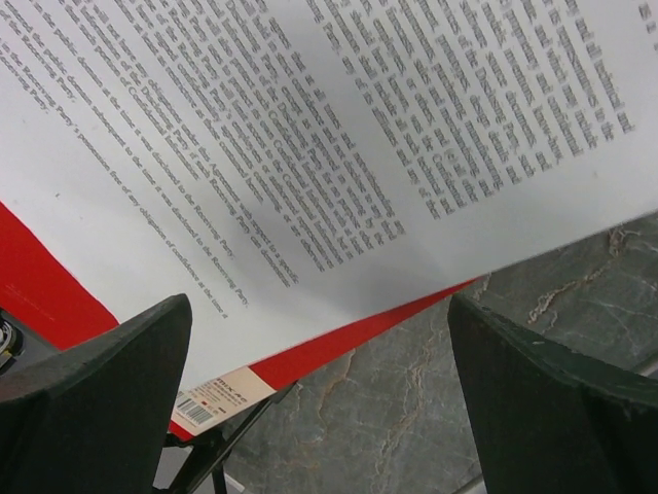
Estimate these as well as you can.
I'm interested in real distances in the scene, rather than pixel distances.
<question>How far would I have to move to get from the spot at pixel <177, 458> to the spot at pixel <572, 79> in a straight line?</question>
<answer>11.9 in.</answer>
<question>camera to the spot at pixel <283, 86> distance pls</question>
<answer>5.5 in.</answer>
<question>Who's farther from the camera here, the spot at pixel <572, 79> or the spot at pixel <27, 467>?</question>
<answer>The spot at pixel <572, 79>.</answer>
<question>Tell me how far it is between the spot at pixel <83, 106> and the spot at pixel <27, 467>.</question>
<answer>5.2 in.</answer>
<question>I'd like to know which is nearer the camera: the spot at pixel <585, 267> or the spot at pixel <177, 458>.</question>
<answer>The spot at pixel <585, 267>.</answer>
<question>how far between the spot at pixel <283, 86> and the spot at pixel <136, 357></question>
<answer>3.5 in.</answer>
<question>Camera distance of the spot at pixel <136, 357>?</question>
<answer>4.1 in.</answer>
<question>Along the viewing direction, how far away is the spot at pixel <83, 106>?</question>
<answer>6.3 in.</answer>
